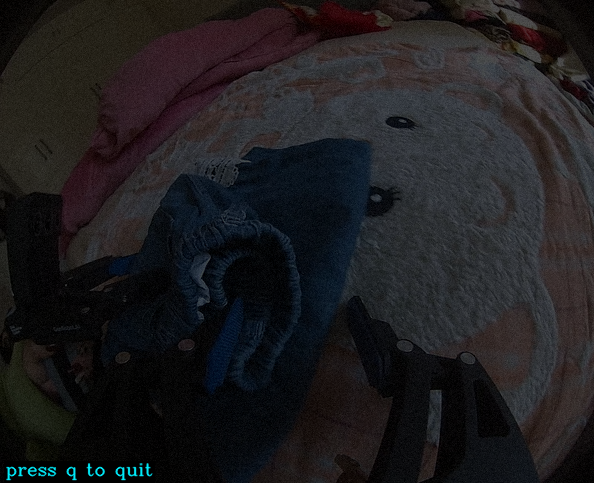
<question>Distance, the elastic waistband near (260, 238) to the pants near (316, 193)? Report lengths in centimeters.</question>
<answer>4.9</answer>
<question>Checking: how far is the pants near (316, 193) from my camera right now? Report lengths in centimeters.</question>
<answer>12.6</answer>
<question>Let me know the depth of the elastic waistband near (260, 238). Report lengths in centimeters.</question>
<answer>9.3</answer>
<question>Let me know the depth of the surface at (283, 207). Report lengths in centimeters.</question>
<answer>12.9</answer>
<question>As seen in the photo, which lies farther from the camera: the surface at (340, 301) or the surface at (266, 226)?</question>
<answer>surface at (340, 301)</answer>
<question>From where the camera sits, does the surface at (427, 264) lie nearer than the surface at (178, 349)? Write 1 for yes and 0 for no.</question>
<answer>0</answer>
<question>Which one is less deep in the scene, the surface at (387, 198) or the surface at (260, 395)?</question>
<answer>surface at (260, 395)</answer>
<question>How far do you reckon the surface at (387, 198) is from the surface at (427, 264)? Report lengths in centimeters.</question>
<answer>5.1</answer>
